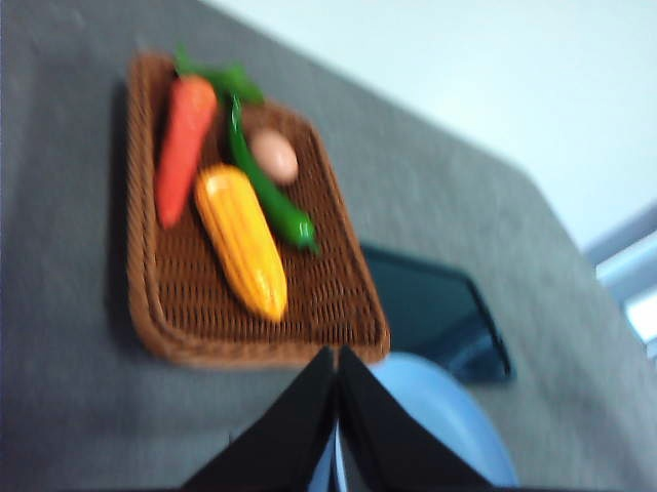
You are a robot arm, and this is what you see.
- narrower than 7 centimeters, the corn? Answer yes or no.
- yes
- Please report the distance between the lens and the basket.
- 25.4 centimeters
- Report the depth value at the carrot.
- 37.8 centimeters
